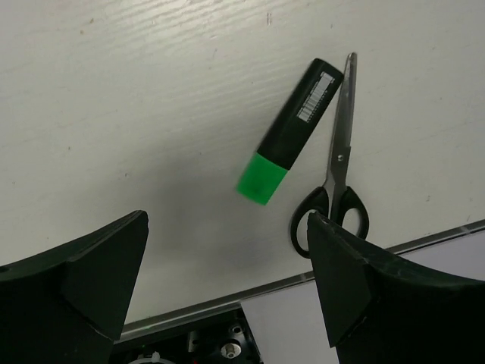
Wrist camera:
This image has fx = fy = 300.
Is the arm lined up on the green-capped highlighter near (292, 141), give or take 3 cm? (yes/no)
no
What's the camera depth reading for the green-capped highlighter near (292, 141)?
about 20 cm
